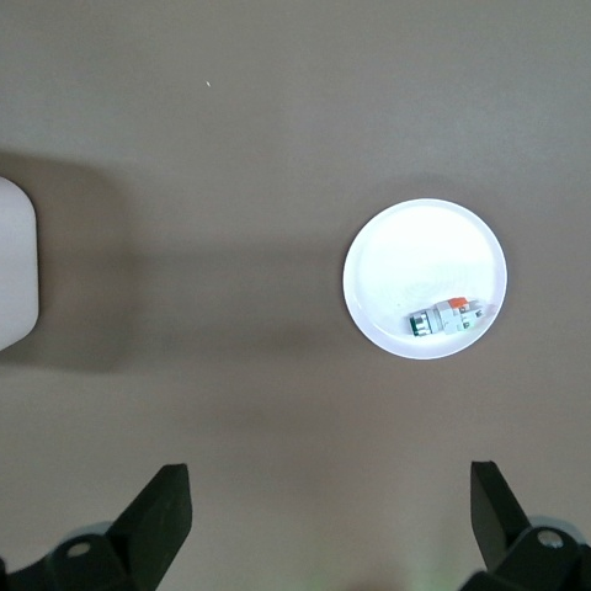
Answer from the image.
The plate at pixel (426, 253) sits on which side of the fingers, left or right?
Right.
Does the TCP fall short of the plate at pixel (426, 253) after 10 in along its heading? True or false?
True.
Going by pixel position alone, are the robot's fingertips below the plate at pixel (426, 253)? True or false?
True.
